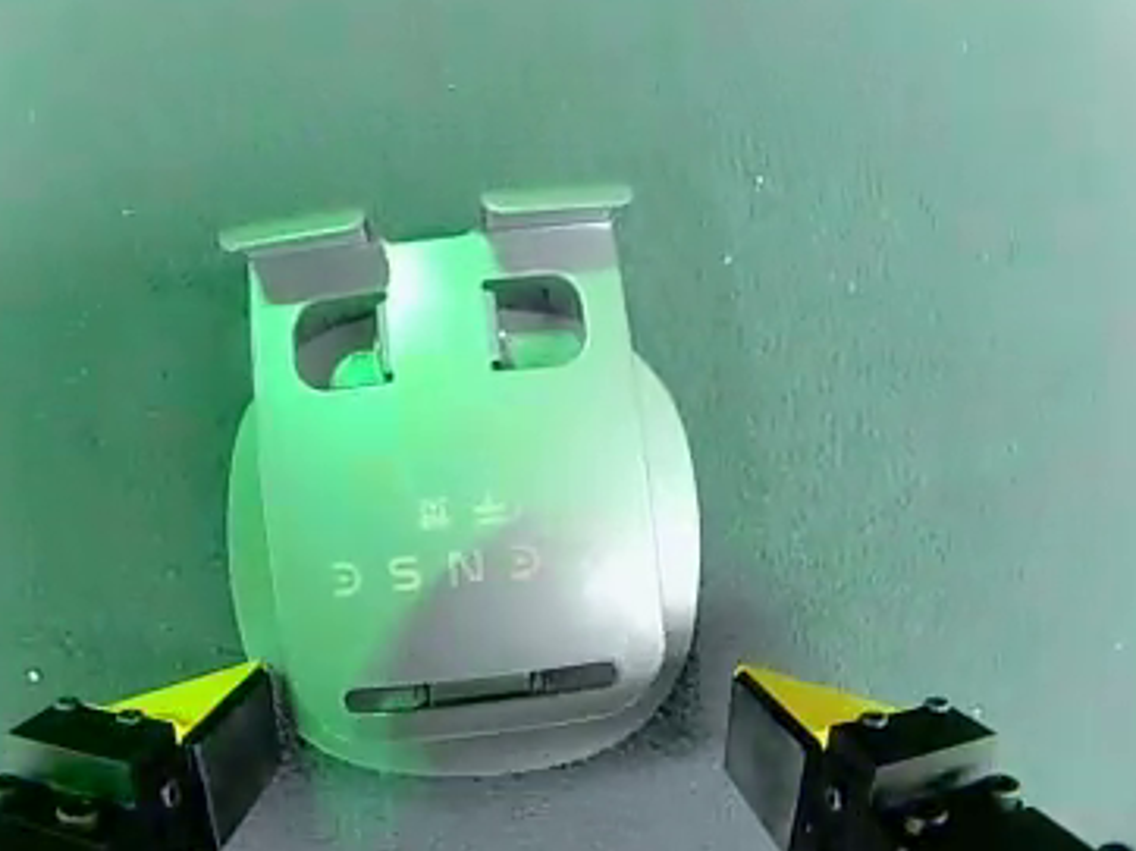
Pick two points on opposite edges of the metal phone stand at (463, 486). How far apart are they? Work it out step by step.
Actual size ~ 8.3 cm
Edge pixels: (229, 510), (691, 464)
Size in the image = sqrt((691 - 229)**2 + (510 - 464)**2) = 464 px
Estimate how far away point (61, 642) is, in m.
0.108
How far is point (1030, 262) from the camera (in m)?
0.124
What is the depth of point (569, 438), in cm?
9.7
